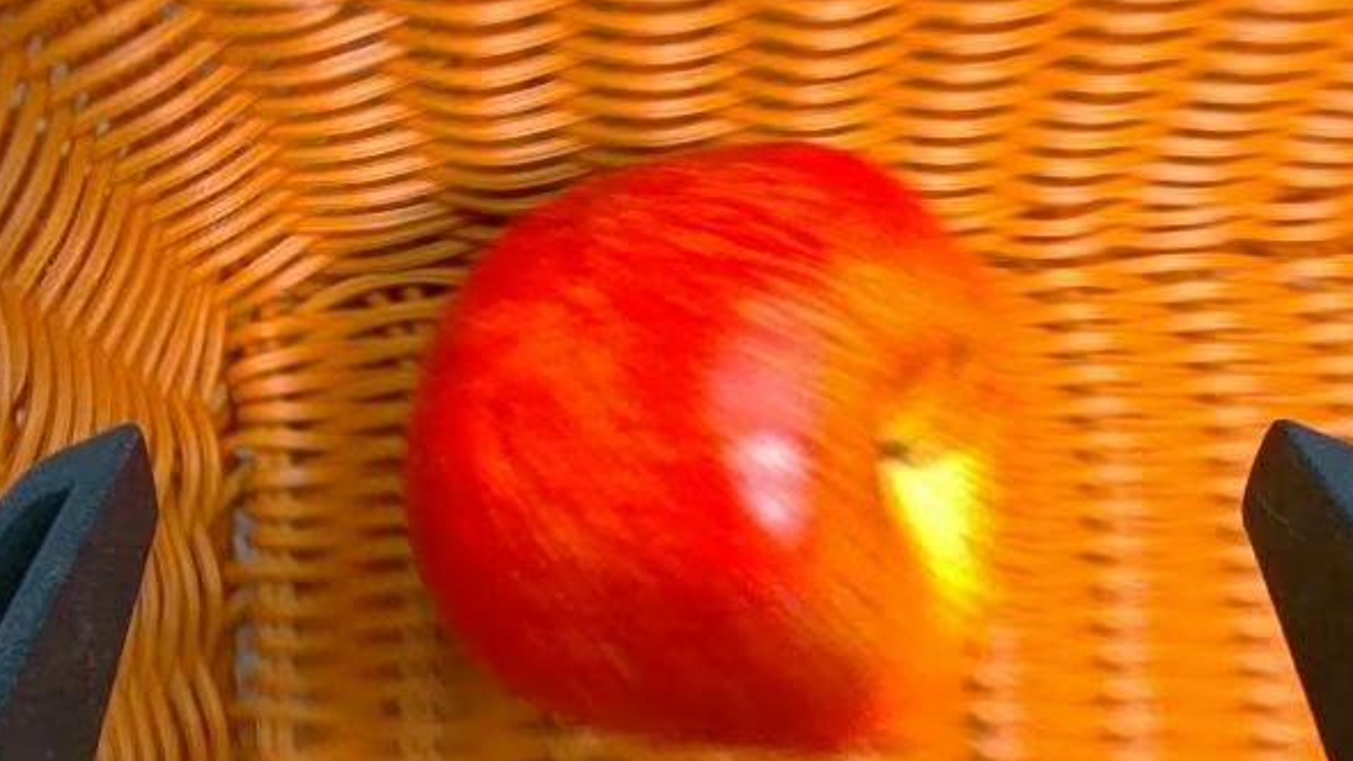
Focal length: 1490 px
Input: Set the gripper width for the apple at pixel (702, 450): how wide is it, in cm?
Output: I'd put it at 7.6 centimetres.
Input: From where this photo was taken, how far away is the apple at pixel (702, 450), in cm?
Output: Its depth is about 16.7 centimetres.
